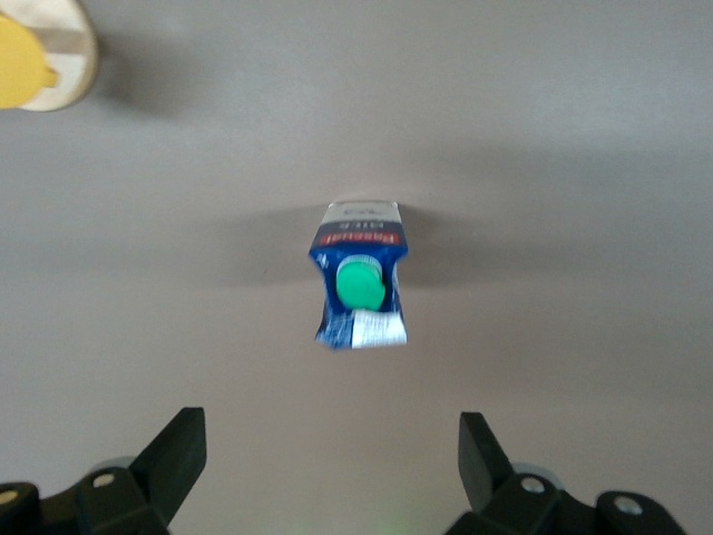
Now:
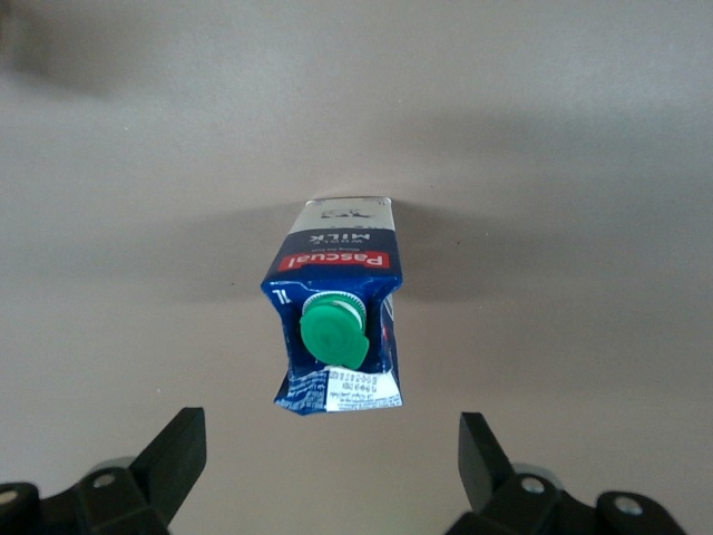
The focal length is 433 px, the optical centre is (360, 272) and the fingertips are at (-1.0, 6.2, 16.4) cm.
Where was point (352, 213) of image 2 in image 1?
[368, 211]
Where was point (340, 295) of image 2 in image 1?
[364, 260]
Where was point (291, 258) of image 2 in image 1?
[328, 236]
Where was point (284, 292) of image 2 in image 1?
[325, 258]
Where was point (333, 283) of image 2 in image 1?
[359, 252]
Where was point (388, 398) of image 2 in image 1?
[397, 336]
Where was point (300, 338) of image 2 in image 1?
[335, 290]
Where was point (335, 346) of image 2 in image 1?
[361, 295]
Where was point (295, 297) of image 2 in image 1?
[333, 261]
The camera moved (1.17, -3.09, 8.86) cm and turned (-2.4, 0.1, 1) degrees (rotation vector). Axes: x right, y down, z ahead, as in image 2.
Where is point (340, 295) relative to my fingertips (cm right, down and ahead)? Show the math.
Match in image 1: (364, 260)
Lens distortion: small
Without the rotation = (364, 260) rotated by (2.4, -0.1, -1) degrees = (363, 242)
Parallax in y = 242 - 295 = -53 px
Pixels from centre = 242 - 272 = -30 px
Depth = (focal length × move down - pixels from centre × move ahead) / parallax = (433 × (-3.09) - (-30) × 8.86) / (-53) = (-1337.97 - (-265.8)) / (-53) = -1072.17 / (-53) = 20.2 cm
Right of the camera = (x - centre x) × depth / focal length = (340 - 360) × 20.2 / 433 = -0.9 cm
Down from the camera = (y - centre y) × depth / focal length = (295 - 272) × 20.2 / 433 = 1.1 cm
From the fingertips = (right, down, depth) - fingertips = (-0.9, 1.1, 20.2) - (-1.0, 6.2, 16.4) = (0.1, -5.1, 3.8) cm
Would closing now pinch that exact spot? no
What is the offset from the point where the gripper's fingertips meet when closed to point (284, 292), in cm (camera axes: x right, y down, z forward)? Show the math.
Match in image 1: (325, 258)
Lens distortion: small
Without the rotation = (325, 258) rotated by (2.4, -0.1, -1) degrees = (324, 240)
Parallax in y = 240 - 292 = -52 px
Pixels from centre = 240 - 272 = -32 px
Depth = (focal length × move down - pixels from centre × move ahead) / parallax = (433 × (-3.09) - (-32) × 8.86) / (-52) = (-1337.97 - (-283.52)) / (-52) = -1054.45 / (-52) = 20.3 cm
Right of the camera = (x - centre x) × depth / focal length = (284 - 360) × 20.3 / 433 = -3.6 cm
Down from the camera = (y - centre y) × depth / focal length = (292 - 272) × 20.3 / 433 = 0.9 cm
From the fingertips = (right, down, depth) - fingertips = (-3.6, 0.9, 20.3) - (-1.0, 6.2, 16.4) = (-2.6, -5.3, 3.9) cm
Would closing now pinch that exact spot? no
